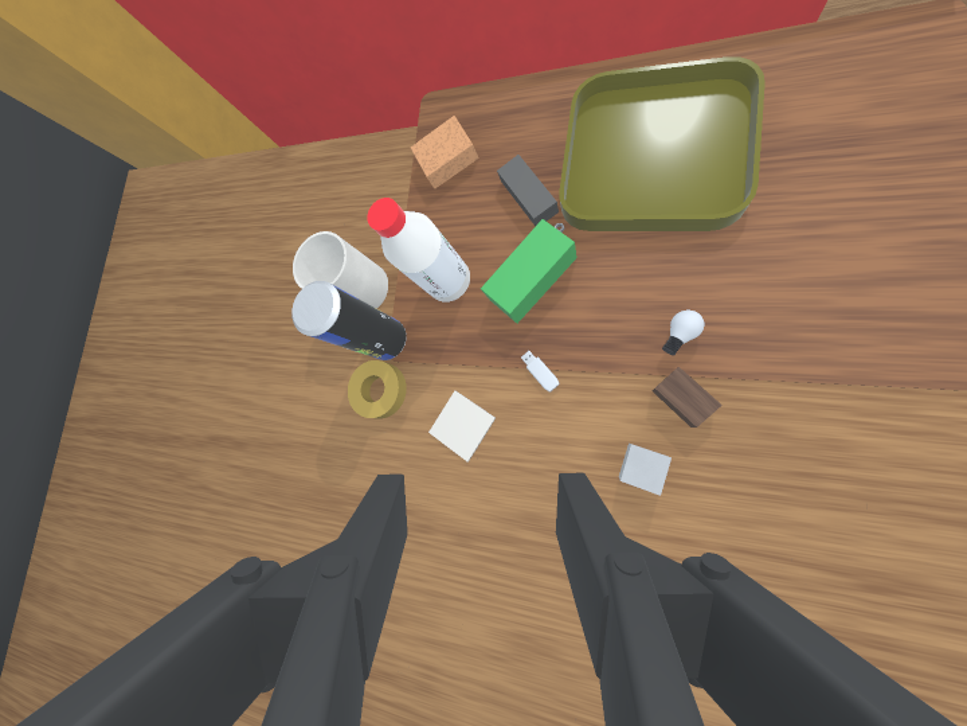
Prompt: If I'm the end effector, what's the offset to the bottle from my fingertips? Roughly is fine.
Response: 2 inches left, then 3 inches up, then 11 inches forward

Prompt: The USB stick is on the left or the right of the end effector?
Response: right

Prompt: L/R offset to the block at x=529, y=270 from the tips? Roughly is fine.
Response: 2 inches right

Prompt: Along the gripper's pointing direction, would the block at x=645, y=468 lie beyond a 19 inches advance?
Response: no

